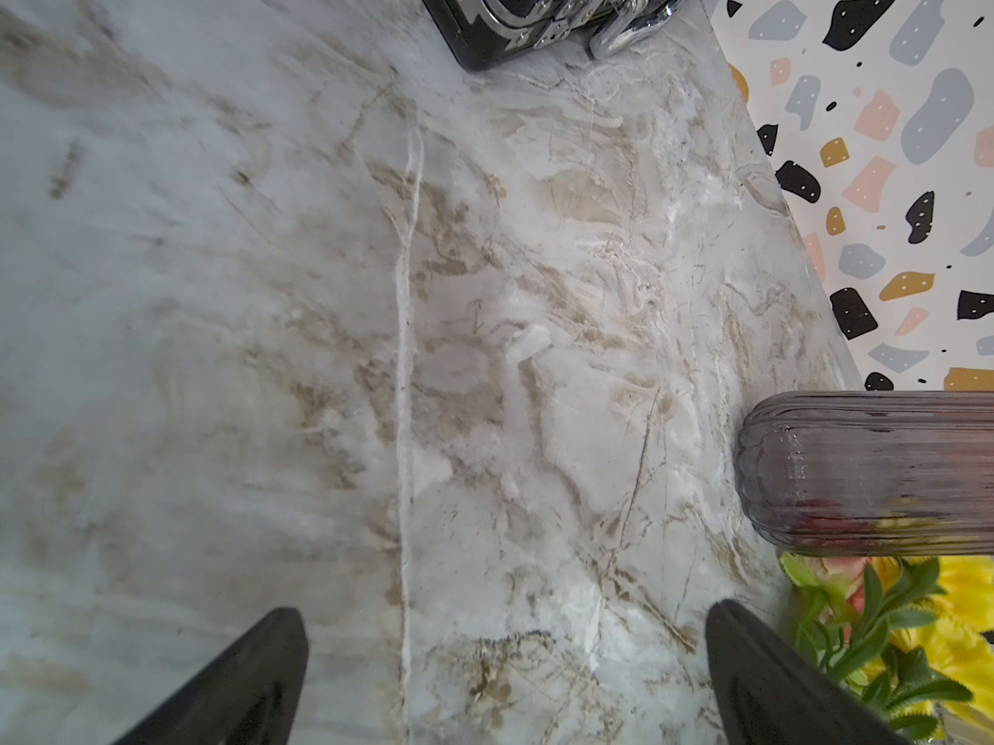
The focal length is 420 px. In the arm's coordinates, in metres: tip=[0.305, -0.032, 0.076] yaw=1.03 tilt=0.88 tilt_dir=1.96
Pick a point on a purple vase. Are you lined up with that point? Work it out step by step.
Purple vase: pixel (923, 470)
Where the gripper would land if it went straight down: (394, 571)
Error right in the image: about 0.240 m
Error up in the image: about 0.032 m
Image right, in the arm's axes = (cos(yaw), sin(yaw)) = (cos(1.03), sin(1.03)) = (0.515, 0.857)
Image up, in the arm's axes = (-sin(yaw), cos(yaw)) = (-0.857, 0.515)
Move = error right * image right + error up * image up = 0.240 * (0.515, 0.857) + 0.032 * (-0.857, 0.515) = (0.096, 0.222) m
Target = tip + move = (0.305, -0.032) + (0.096, 0.222) = (0.401, 0.190) m
Length of the move = sqrt(0.096^2 + 0.222^2) = 0.242 m
Lined up (within 0.02 m)? 0.242 >= 0.02, so no
